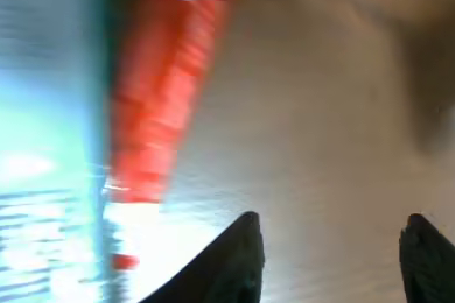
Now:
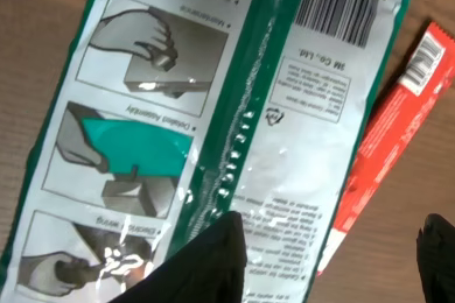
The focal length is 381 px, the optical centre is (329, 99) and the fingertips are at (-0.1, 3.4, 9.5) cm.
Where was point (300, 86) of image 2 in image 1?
out of view
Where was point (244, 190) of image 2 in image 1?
out of view
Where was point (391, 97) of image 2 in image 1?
[142, 9]
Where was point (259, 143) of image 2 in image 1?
out of view
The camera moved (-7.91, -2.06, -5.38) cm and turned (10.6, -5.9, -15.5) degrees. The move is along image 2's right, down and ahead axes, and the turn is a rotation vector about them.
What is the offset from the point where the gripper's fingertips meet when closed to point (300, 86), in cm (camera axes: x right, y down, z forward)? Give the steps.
In image 1: out of view, so can't triangulate
Depth ≈ 17.9 cm
Right of the camera = (x - centre x) × depth / focal length = (300 - 329) × 17.9 / 381 = -1.4 cm
Down from the camera = (y - centre y) × depth / focal length = (86 - 99) × 17.9 / 381 = -0.6 cm
From the fingertips = (right, down, depth) - fingertips = (-1.4, -0.6, 17.9) - (-0.1, 3.4, 9.5) = (-1.3, -4.0, 8.4) cm
Would closing now pinch that exact spot? no
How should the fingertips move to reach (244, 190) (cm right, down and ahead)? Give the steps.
In image 1: out of view, so can't triangulate
Depth ≈ 17.6 cm
Right of the camera = (x - centre x) × depth / focal length = (244 - 329) × 17.6 / 381 = -3.9 cm
Down from the camera = (y - centre y) × depth / focal length = (190 - 99) × 17.6 / 381 = 4.2 cm
From the fingertips = (right, down, depth) - fingertips = (-3.9, 4.2, 17.6) - (-0.1, 3.4, 9.5) = (-3.8, 0.8, 8.1) cm
Would closing now pinch that exact spot? no
